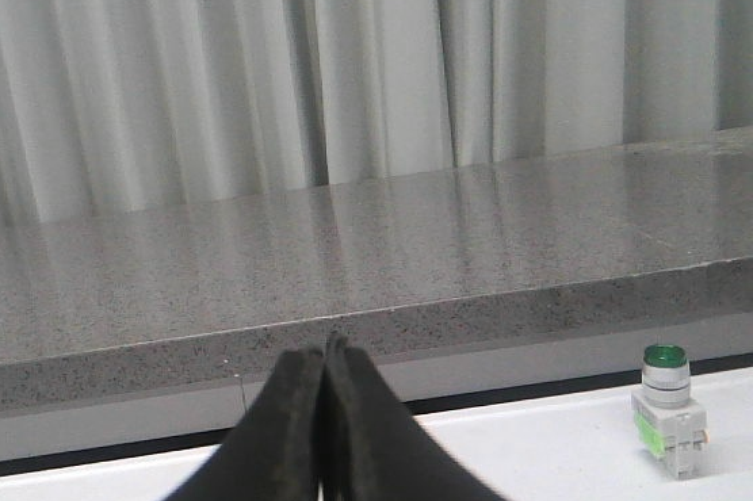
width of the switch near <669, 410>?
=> About 40 millimeters, judging by the image.
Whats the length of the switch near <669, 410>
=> Approximately 88 millimeters.
